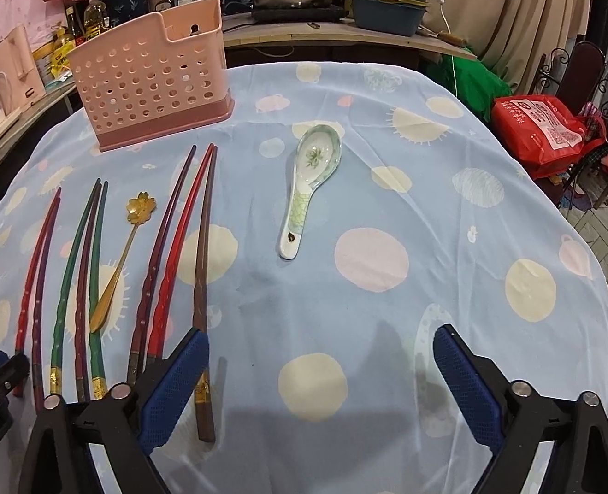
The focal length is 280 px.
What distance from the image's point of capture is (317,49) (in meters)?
0.616

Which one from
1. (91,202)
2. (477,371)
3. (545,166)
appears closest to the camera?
(477,371)

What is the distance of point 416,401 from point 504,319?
7.6 cm

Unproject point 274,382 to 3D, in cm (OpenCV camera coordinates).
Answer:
(-1.6, 6.7, 13.1)

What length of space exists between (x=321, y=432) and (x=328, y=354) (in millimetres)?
41

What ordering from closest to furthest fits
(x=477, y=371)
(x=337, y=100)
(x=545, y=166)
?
(x=477, y=371) → (x=337, y=100) → (x=545, y=166)

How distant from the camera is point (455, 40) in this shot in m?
0.576

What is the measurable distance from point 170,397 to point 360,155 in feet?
0.735

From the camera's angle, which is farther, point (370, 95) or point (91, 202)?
point (370, 95)

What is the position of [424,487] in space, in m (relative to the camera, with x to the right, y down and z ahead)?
(0.055, 0.115, 0.090)

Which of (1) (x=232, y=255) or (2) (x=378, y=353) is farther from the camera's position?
(1) (x=232, y=255)

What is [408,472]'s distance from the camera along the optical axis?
3.82 inches

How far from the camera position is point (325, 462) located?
105mm

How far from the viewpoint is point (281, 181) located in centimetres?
21.9

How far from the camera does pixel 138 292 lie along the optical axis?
165 millimetres

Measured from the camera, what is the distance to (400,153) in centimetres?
23.8

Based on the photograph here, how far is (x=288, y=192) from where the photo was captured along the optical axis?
8.33 inches

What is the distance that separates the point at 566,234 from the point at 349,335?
0.654 feet

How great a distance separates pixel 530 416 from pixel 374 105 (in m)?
0.313

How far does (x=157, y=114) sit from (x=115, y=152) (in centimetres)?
7.1

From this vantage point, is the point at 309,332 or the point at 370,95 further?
the point at 370,95

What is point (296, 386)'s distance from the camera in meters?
0.129

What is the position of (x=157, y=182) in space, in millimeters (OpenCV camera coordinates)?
(-133, -58, 231)
